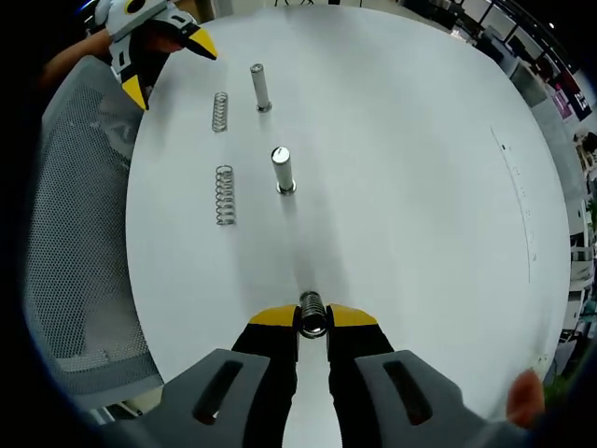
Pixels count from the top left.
What's the camera-distance offset of the spot at pixel (220, 72) beyond the spot at pixel (146, 154), in mm?

27 mm

In this picture, how far from the camera is the spot at pixel (407, 274), in mm?

156 mm

Looking at this photo, what's the depth of the spot at pixel (376, 95), in mm?

196 mm

